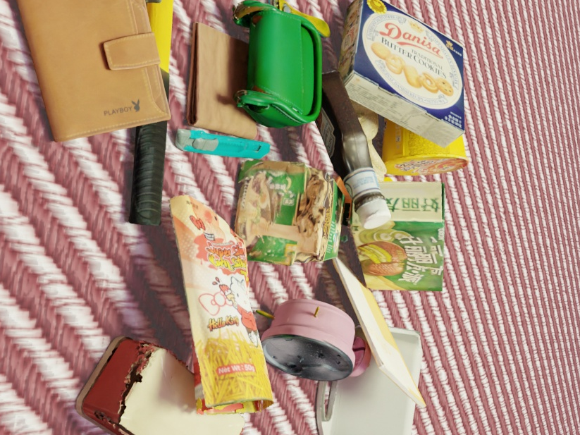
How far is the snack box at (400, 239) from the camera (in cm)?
87.8
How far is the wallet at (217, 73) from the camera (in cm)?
72.7
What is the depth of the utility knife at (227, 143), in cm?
72.7
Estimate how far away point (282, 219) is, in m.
0.72
